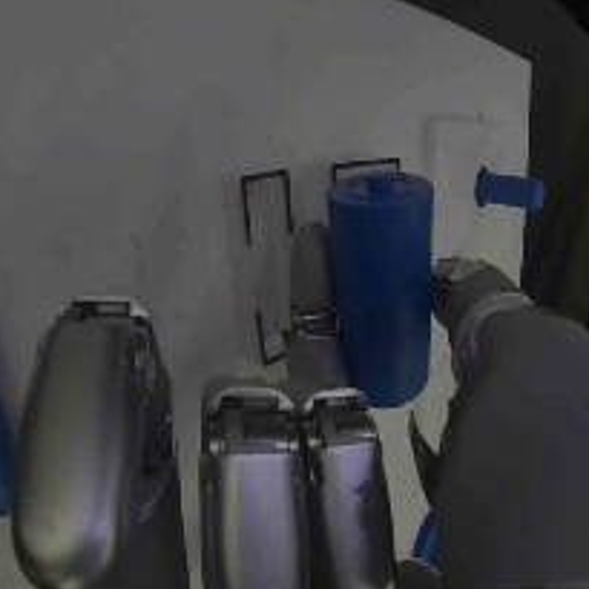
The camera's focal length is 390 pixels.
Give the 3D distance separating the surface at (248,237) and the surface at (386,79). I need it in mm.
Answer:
98mm.
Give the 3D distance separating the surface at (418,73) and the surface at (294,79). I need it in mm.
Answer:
78mm.
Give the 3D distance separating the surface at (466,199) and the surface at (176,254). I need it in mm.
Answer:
172mm.
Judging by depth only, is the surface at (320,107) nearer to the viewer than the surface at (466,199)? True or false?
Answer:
True.
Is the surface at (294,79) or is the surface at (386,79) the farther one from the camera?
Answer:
The surface at (386,79).
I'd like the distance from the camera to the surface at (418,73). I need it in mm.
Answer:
187mm.
